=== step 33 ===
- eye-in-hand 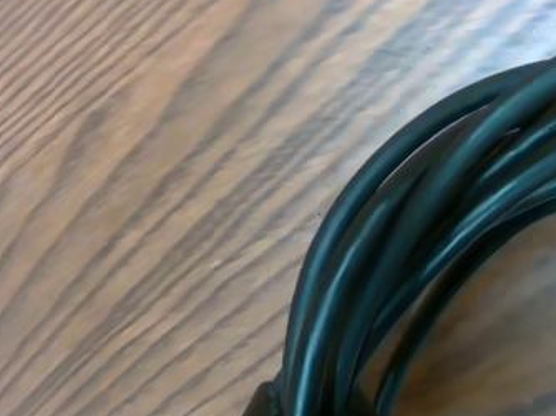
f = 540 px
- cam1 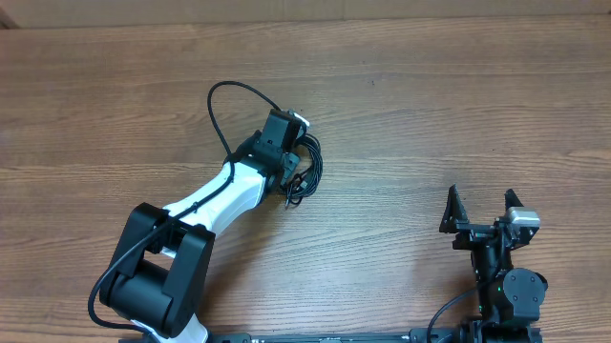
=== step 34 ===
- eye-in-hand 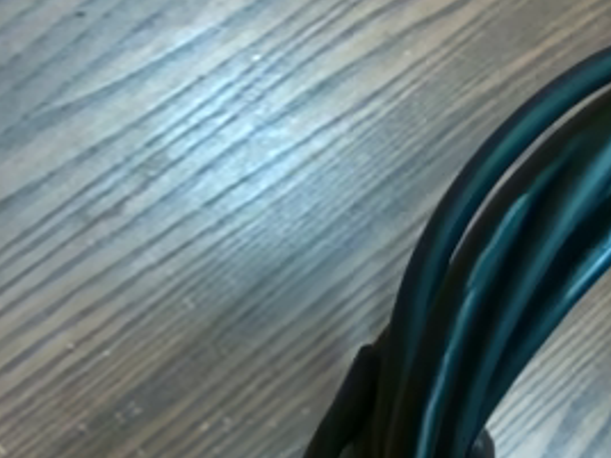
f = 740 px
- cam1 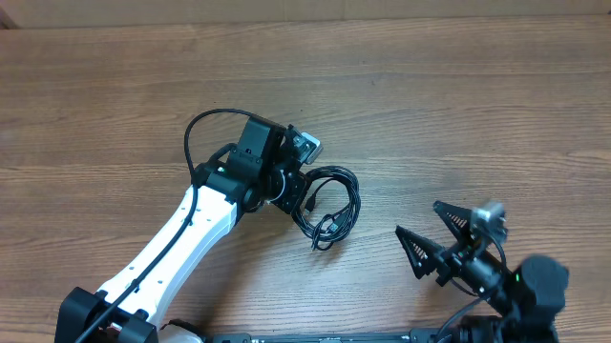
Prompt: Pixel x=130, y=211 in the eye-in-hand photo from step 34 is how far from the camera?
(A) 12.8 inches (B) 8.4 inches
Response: (B) 8.4 inches

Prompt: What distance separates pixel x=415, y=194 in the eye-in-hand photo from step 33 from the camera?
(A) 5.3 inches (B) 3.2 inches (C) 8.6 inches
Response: (B) 3.2 inches

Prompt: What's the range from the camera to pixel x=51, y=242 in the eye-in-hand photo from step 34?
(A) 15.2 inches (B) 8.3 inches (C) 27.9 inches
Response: (B) 8.3 inches

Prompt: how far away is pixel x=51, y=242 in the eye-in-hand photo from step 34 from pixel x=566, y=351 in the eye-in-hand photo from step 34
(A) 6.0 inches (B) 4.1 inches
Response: (A) 6.0 inches

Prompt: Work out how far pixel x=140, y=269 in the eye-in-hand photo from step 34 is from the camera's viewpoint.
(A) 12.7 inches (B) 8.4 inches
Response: (B) 8.4 inches

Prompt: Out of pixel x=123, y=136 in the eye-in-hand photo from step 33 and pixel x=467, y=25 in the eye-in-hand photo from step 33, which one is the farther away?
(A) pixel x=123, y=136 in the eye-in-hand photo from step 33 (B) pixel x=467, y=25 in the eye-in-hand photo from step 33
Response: (A) pixel x=123, y=136 in the eye-in-hand photo from step 33

